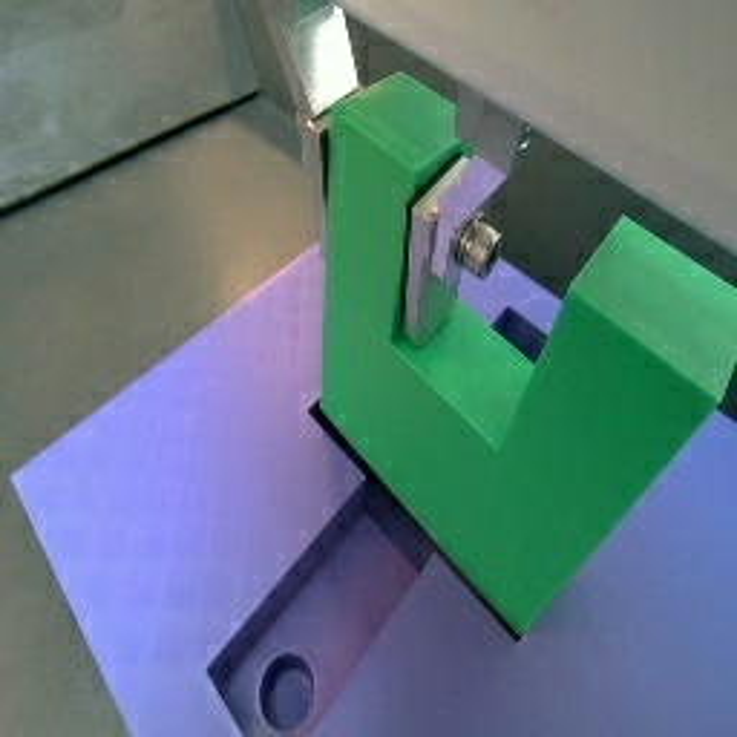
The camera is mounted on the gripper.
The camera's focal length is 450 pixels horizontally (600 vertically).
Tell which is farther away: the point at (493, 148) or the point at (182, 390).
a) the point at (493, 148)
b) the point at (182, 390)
b) the point at (182, 390)
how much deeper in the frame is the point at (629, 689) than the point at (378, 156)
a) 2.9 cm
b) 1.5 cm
a) 2.9 cm
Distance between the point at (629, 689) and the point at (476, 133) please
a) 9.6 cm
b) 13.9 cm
b) 13.9 cm
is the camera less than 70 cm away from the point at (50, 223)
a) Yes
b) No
a) Yes
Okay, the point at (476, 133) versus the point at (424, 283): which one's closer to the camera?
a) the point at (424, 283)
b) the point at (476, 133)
b) the point at (476, 133)
